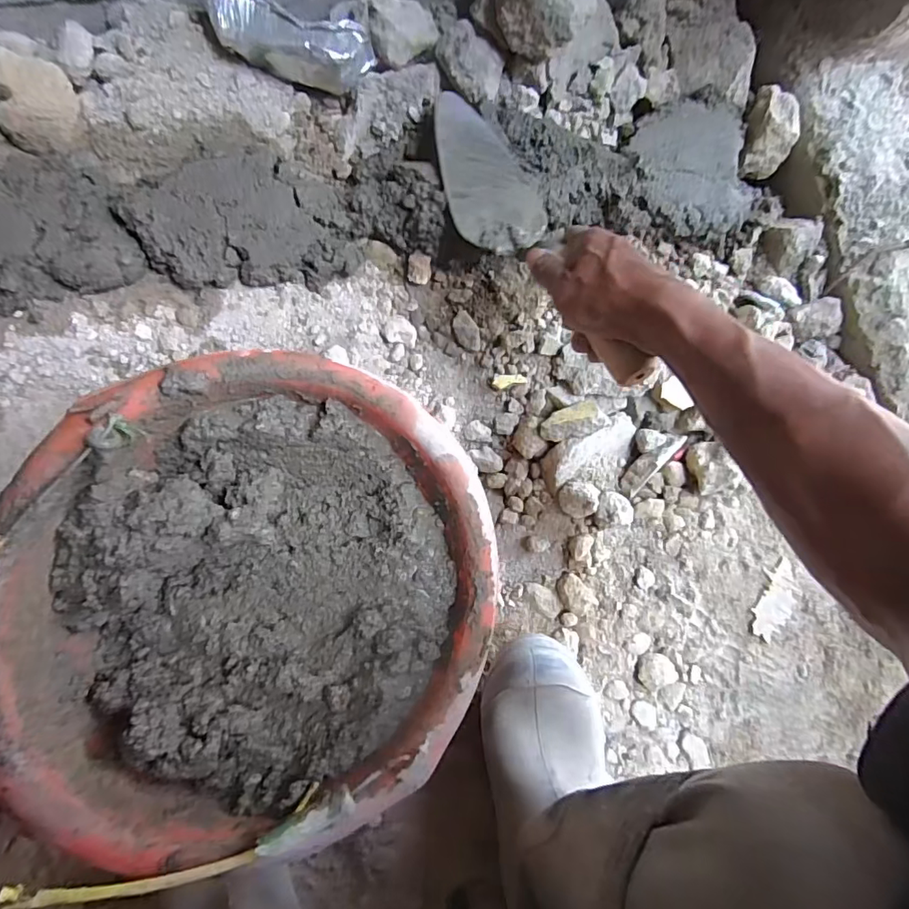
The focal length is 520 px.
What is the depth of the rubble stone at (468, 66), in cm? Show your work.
Edges: (440, 36), (497, 97)
Physical span ~ 8.1 cm
Span in the image = sqrt((497 - 440)**2 + (97 - 36)**2) = 83 px
Distance from the camera = focal length * physical span / span in the image = 520 * 8.1 / 83 = 50.7 cm
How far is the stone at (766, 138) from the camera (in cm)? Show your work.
Edges: (776, 84), (760, 181)
Physical span ~ 10.8 cm
Span in the image = sqrt((776 - 760)**2 + (181 - 84)**2) = 98 px
Distance from the camera = focal length * physical span / span in the image = 520 * 10.8 / 98 = 57.3 cm
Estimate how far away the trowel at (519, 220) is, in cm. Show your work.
Edges: (434, 105), (640, 383)
Physical span ~ 29.5 cm
Span in the image = sqrt((640 - 434)**2 + (383 - 105)**2) = 346 px
Distance from the camera = focal length * physical span / span in the image = 520 * 29.5 / 346 = 44.3 cm
